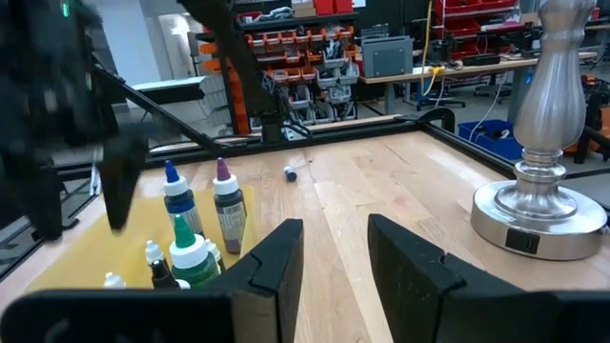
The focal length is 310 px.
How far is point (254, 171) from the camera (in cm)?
63.2
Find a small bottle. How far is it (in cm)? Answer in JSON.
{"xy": [230, 203], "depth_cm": 35.2}
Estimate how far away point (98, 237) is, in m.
0.35
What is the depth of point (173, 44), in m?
4.10
